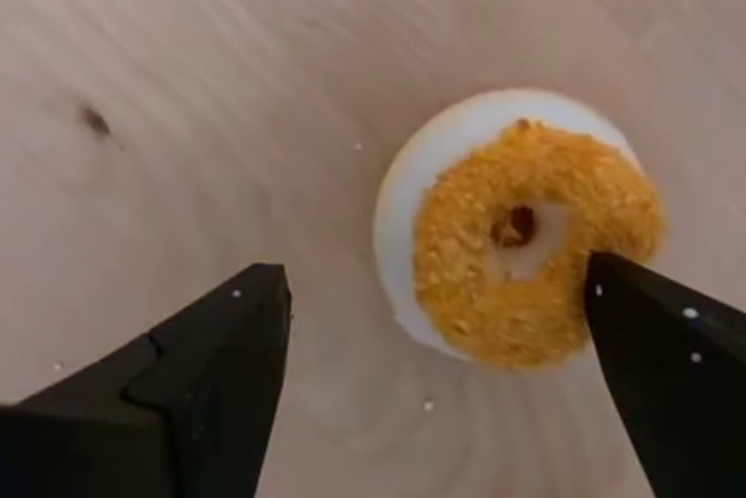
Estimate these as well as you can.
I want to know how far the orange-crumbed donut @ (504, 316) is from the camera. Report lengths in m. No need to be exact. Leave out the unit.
0.10
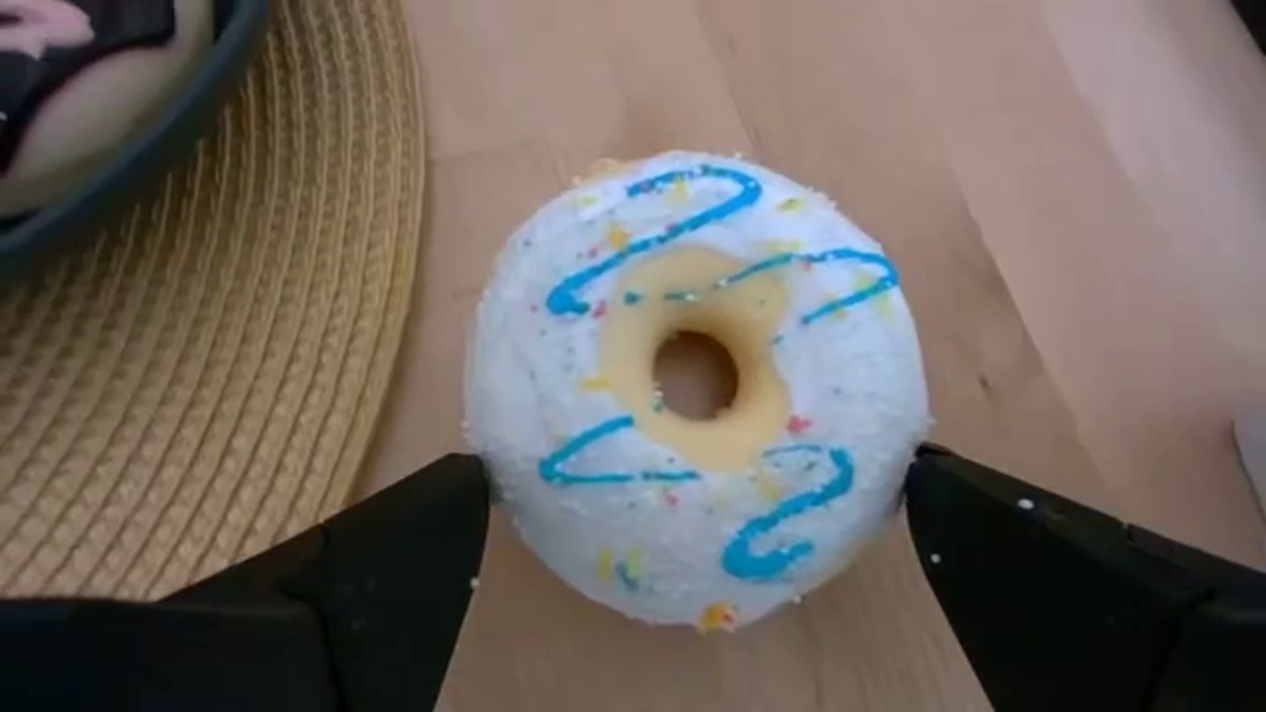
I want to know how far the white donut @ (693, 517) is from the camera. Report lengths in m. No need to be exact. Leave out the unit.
0.09
